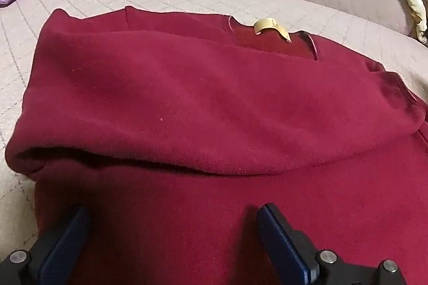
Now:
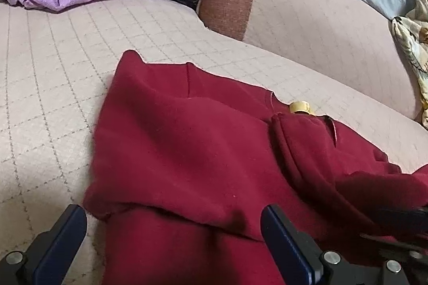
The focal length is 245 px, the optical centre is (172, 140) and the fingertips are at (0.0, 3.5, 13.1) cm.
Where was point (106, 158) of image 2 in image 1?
[23, 113]
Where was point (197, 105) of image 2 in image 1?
[126, 38]
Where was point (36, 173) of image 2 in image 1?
out of view
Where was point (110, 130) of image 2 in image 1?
[32, 87]
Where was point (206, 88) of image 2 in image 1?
[149, 26]
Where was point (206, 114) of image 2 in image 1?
[139, 44]
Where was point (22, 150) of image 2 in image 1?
out of view
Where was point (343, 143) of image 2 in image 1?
[325, 56]
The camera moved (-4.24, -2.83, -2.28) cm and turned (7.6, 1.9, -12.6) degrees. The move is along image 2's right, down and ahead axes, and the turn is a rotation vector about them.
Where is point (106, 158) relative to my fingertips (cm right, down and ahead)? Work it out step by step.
Match in image 1: (23, 113)
Lens distortion: too large to triangulate
Depth ~ 14.0 cm
Right of the camera = (x - centre x) * depth / focal length = (106 - 172) * 14.0 / 245 = -3.8 cm
Down from the camera = (y - centre y) * depth / focal length = (158 - 140) * 14.0 / 245 = 1.0 cm
From the fingertips = (right, down, depth) - fingertips = (-3.8, 1.0, 14.0) - (0.0, 3.5, 13.1) = (-3.8, -2.5, 0.9) cm
Between the fingers? no
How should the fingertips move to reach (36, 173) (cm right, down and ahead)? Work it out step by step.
Match in image 1: out of view, so can't triangulate
Depth ~ 15.4 cm
Right of the camera ~ -9.7 cm
Down from the camera ~ 2.4 cm
From the fingertips = (right, down, depth) - fingertips = (-9.7, 2.4, 15.4) - (0.0, 3.5, 13.1) = (-9.7, -1.1, 2.3) cm
Between the fingers? no
